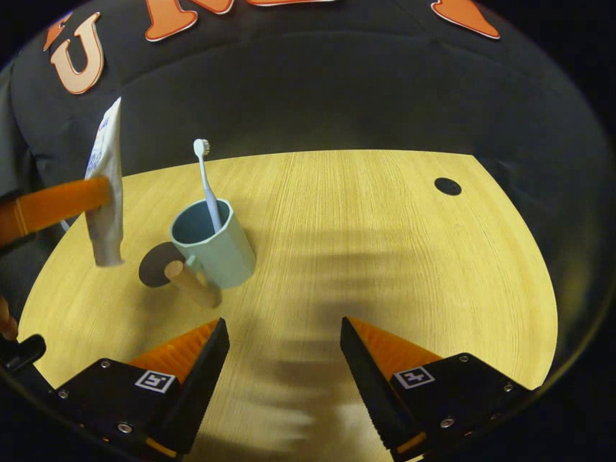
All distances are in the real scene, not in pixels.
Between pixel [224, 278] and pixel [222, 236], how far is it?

2.9 in

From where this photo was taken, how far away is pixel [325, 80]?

12.5 in

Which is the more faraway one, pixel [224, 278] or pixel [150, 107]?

pixel [150, 107]

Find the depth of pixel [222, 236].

8.4 in

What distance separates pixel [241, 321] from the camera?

9.4 in

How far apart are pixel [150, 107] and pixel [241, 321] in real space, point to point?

21.1 in

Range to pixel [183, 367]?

3.2 in

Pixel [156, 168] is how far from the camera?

20.6 in

